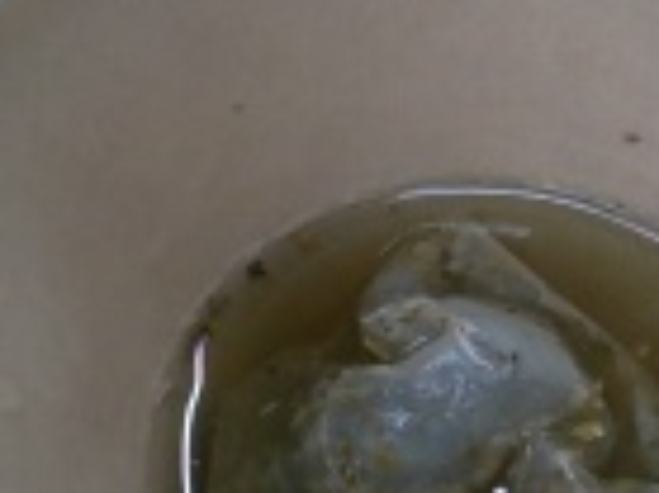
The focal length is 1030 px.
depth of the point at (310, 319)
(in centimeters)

~15.2 cm

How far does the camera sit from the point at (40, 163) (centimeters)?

~9.3 cm

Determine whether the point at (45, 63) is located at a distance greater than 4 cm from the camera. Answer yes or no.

yes

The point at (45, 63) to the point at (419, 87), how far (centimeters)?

~5.7 cm

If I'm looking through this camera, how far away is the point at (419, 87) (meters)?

~0.135 m

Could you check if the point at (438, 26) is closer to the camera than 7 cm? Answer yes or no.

no

